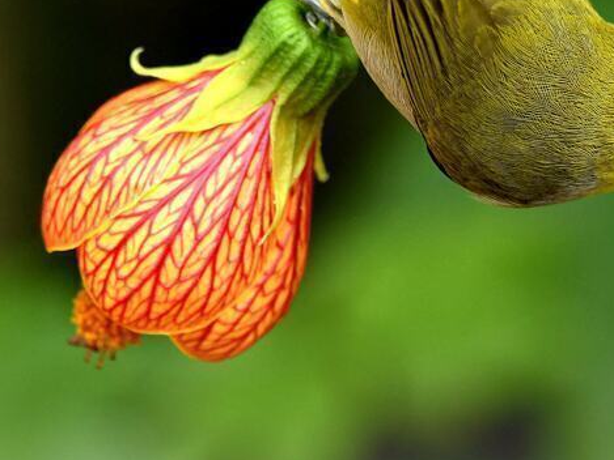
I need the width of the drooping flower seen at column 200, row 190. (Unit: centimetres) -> 4.0
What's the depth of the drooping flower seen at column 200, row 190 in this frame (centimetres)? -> 36.9
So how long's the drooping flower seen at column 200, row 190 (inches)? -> 2.5
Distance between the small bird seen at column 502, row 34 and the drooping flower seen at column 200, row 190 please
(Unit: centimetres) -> 5.3
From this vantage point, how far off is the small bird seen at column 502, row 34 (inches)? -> 14.6
